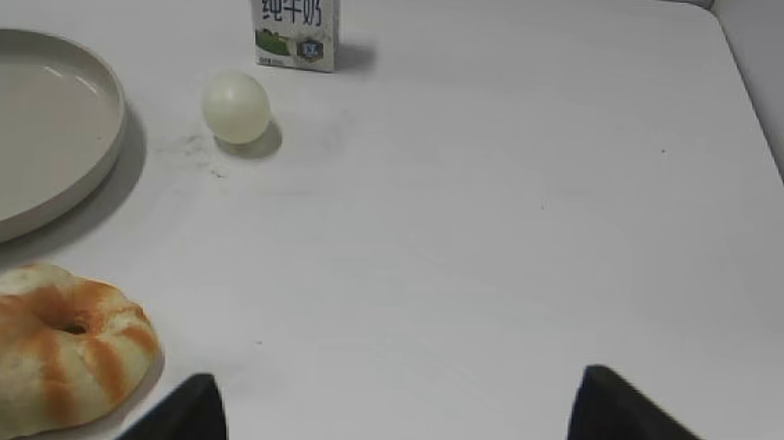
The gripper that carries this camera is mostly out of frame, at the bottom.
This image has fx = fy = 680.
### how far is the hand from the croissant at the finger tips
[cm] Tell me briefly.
About 27.4 cm.

